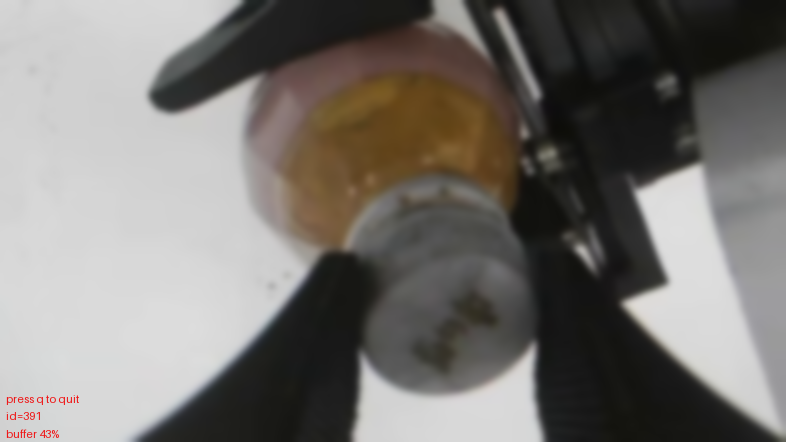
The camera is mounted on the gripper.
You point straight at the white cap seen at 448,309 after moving 0.001 metres left and 0.004 metres up.
